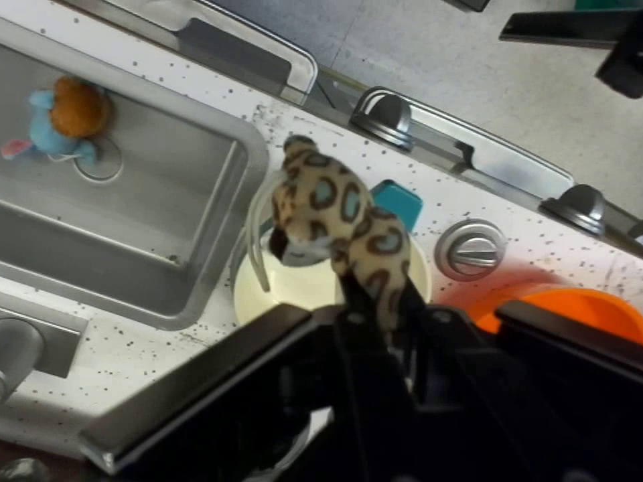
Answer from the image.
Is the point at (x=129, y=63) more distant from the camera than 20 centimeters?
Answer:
Yes
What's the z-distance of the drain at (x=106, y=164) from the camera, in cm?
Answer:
40.7 centimeters
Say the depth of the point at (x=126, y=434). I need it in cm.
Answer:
8.1 centimeters
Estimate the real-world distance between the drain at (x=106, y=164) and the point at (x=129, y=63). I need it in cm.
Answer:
12.3 centimeters
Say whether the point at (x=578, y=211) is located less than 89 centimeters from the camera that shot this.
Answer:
Yes
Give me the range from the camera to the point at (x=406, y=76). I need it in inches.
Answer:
35.0 inches
